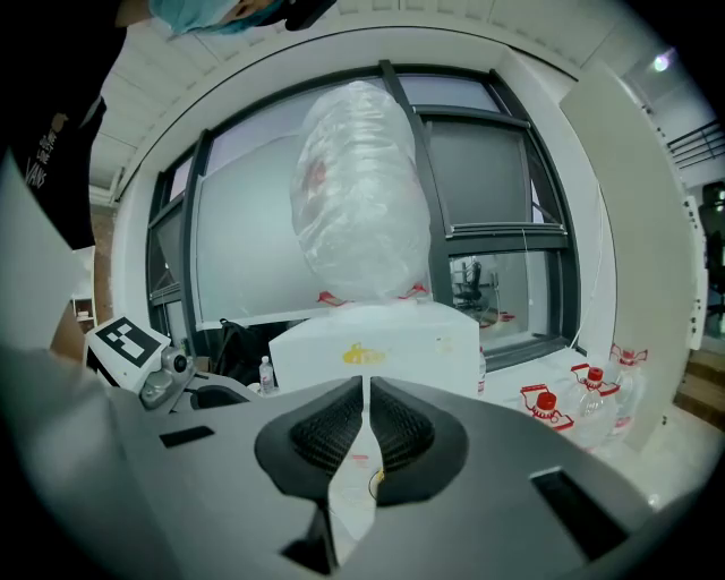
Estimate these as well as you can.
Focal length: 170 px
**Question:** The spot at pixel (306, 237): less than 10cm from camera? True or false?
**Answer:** False

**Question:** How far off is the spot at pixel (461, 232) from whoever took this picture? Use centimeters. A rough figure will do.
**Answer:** 76cm

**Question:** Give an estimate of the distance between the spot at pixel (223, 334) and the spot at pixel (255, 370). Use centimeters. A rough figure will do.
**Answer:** 28cm

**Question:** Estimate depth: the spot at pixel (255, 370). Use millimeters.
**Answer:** 837mm

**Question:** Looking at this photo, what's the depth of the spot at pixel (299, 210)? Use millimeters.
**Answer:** 260mm

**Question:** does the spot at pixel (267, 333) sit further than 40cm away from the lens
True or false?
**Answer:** True

